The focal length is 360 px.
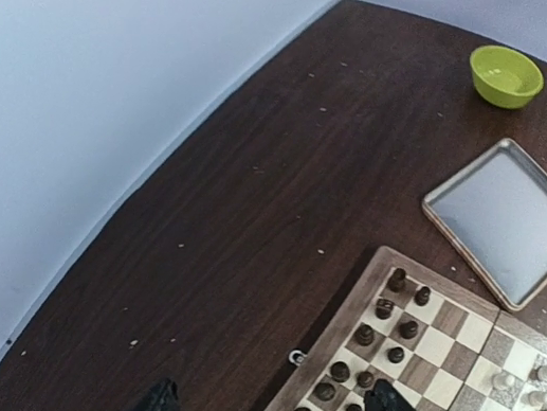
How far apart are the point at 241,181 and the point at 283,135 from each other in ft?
0.304

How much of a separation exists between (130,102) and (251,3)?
273 mm

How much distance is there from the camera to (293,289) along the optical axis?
38.5cm

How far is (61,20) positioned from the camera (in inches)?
13.36

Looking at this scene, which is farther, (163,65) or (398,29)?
(398,29)

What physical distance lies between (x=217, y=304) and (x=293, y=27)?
552 millimetres

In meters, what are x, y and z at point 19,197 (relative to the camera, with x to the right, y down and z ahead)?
(-0.340, -0.013, 0.395)

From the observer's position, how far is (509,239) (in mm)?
348

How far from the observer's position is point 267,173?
47.5 cm

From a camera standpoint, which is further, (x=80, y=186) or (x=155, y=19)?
(x=80, y=186)

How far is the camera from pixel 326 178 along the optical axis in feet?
1.475

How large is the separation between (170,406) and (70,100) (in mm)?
441

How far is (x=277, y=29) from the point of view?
2.070 feet

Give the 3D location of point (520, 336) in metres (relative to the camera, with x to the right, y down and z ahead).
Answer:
(0.240, 0.125, 0.274)

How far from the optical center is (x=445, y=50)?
0.530 meters

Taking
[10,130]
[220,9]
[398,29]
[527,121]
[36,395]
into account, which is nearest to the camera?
[10,130]

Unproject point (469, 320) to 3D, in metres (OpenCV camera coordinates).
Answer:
(0.190, 0.110, 0.298)

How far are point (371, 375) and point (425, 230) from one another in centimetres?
17.7

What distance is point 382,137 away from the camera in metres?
0.464

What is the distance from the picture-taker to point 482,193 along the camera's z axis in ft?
1.266

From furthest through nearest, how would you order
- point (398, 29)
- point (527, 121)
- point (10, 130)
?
point (398, 29) > point (527, 121) > point (10, 130)

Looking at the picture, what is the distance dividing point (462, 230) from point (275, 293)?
0.226 m

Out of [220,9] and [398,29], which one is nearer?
[220,9]
